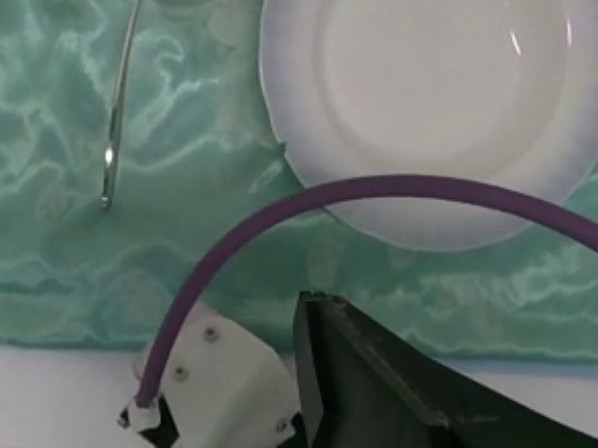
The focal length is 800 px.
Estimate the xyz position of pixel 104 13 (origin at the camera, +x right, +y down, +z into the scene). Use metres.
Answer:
(-0.100, -0.109, 0.402)

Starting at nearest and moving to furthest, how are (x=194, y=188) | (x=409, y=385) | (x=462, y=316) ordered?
(x=409, y=385) < (x=194, y=188) < (x=462, y=316)

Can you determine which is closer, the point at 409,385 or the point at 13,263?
the point at 409,385

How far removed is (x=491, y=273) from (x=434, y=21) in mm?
148

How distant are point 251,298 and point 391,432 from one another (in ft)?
1.124

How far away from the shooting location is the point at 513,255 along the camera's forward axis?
49.0 cm

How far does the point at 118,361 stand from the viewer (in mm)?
428

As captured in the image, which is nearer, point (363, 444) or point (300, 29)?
point (363, 444)

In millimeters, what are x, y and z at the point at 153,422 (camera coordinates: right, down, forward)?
(-57, 77, 307)

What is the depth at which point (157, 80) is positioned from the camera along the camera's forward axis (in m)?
0.414

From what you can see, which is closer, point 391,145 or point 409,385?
point 409,385

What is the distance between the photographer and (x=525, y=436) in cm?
8.6

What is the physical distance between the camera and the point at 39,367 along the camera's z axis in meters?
0.415

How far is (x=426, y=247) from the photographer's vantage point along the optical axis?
0.438m

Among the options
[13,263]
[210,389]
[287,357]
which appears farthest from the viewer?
[287,357]

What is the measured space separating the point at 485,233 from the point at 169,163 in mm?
172

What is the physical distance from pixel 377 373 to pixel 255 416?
0.193 m

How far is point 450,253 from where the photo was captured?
0.475 meters

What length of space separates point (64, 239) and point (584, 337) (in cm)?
31.4

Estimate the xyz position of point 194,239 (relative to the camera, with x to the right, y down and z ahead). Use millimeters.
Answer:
(-57, 8, 426)

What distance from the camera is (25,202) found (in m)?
0.397

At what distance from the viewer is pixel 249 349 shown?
1.005 feet

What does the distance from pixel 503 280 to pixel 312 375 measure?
0.360m
